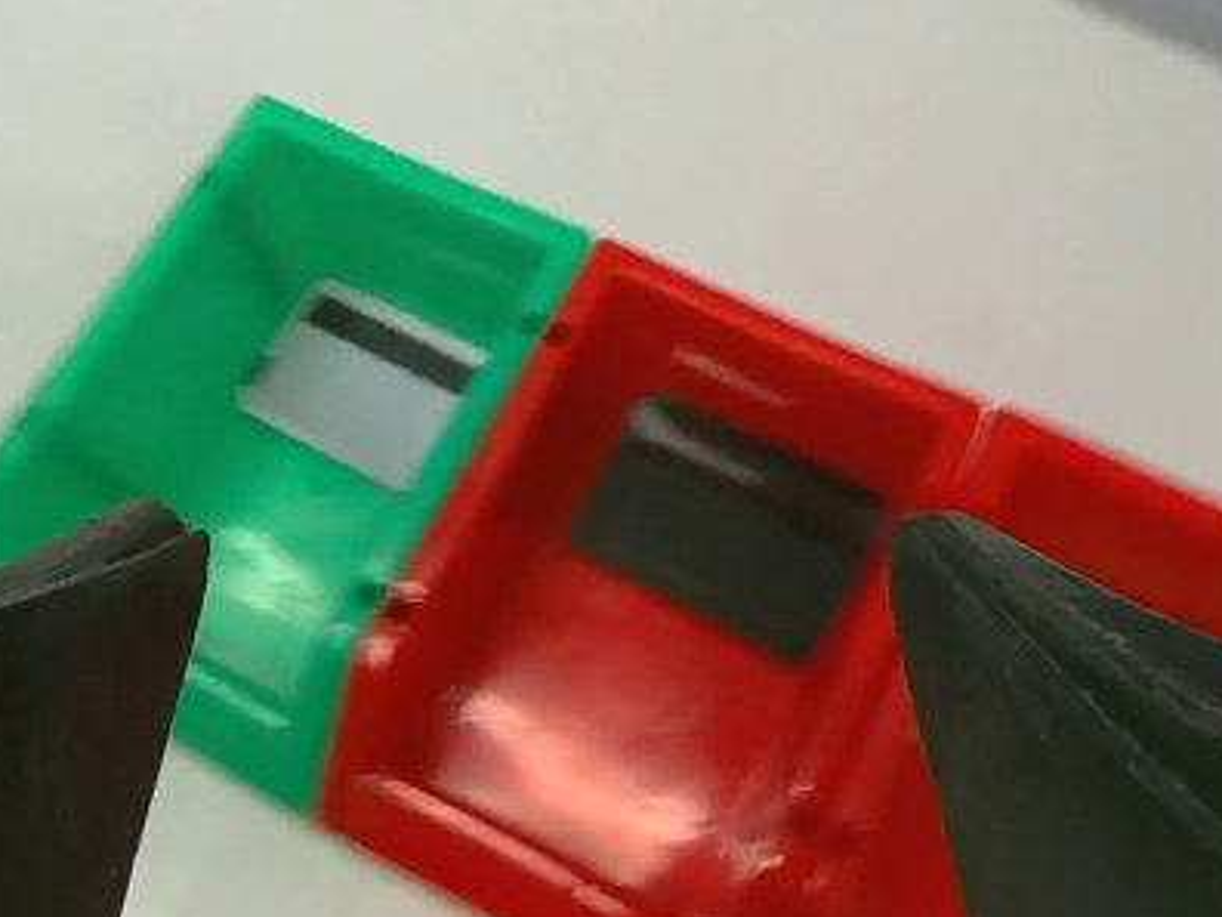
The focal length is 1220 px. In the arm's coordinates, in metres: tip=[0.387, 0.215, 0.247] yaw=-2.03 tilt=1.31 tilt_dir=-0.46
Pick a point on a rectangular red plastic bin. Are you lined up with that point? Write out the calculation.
Rectangular red plastic bin: at (575, 751)
Spot straight below the gripper: (543, 781)
Gap right in the picture ≈ 0.010 m
Gap up in the picture ≈ 0.009 m
Picture right, in the arm's axes = (cos(yaw), sin(yaw)) = (cos(-2.03), sin(-2.03)) = (-0.443, -0.896)
Picture up, in the arm's axes = (-sin(yaw), cos(yaw)) = (0.896, -0.443)
Move = gap right · picture right + gap up · picture up = 0.010 · (-0.443, -0.896) + 0.009 · (0.896, -0.443) = (0.004, -0.013) m
New position = tip + move = (0.387, 0.215) + (0.004, -0.013) = (0.391, 0.202) m
Length of the move = √(0.004² + (-0.013)²) = 0.014 m
Lined up (within 0.02 m)? 0.014 < 0.02, so yes
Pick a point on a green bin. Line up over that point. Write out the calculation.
Green bin: at (294, 372)
Spot straight below the gripper: (543, 781)
Gap right in the picture ≈ -0.087 m
Gap up in the picture ≈ 0.135 m
Picture right, in the arm's axes = (cos(yaw), sin(yaw)) = (cos(-2.03), sin(-2.03)) = (-0.443, -0.896)
Picture up, in the arm's axes = (-sin(yaw), cos(yaw)) = (0.896, -0.443)
Move = gap right · picture right + gap up · picture up = -0.087 · (-0.443, -0.896) + 0.135 · (0.896, -0.443) = (0.160, 0.018) m
New position = tip + move = (0.387, 0.215) + (0.160, 0.018) = (0.547, 0.233) m
Length of the move = √(0.160² + 0.018²) = 0.161 m
Lined up to begin with (within 0.02 m)? 0.161 ≥ 0.02, so no
